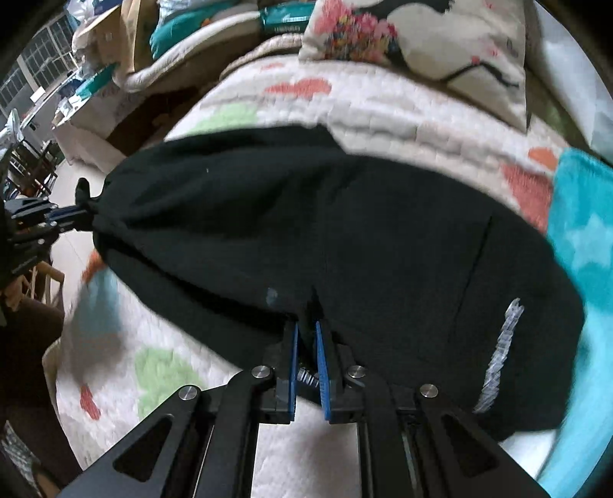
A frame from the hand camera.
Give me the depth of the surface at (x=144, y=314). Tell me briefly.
6.5 in.
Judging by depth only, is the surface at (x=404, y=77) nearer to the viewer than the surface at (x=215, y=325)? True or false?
false
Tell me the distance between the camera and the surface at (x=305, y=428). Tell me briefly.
Somewhere near 4.9 in.
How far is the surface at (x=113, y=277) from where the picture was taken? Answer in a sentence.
I'd estimate 7.3 in.
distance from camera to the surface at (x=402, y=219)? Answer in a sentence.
The depth is 5.9 in.
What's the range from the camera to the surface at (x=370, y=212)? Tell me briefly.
6.0 in.
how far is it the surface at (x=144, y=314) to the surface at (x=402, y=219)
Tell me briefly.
Looks like 8.6 in.
